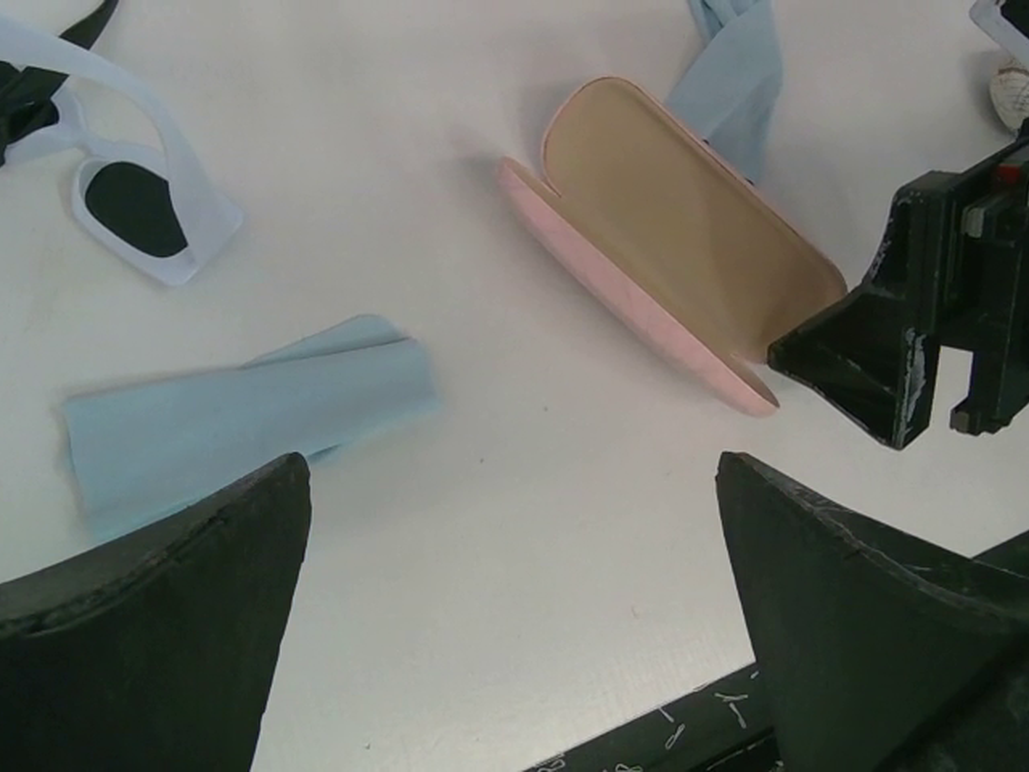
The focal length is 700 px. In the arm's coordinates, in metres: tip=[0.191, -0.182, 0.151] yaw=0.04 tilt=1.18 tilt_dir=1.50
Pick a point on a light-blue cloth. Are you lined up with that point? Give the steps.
Light-blue cloth: pixel (169, 438)
Spot straight below the gripper: (427, 529)
Error right in the image ≈ -0.101 m
Error up in the image ≈ 0.033 m
Image right, in the arm's axes = (cos(yaw), sin(yaw)) = (cos(0.04), sin(0.04)) = (0.999, 0.040)
Image up, in the arm's axes = (-sin(yaw), cos(yaw)) = (-0.040, 0.999)
Move = error right * image right + error up * image up = -0.101 * (0.999, 0.040) + 0.033 * (-0.040, 0.999) = (-0.102, 0.029) m
Goal = tip + move = (0.191, -0.182) + (-0.102, 0.029) = (0.089, -0.153) m
Length of the move = sqrt((-0.102)^2 + 0.029^2) = 0.106 m
Lined up (within 0.02 m)? 0.106 >= 0.02, so no
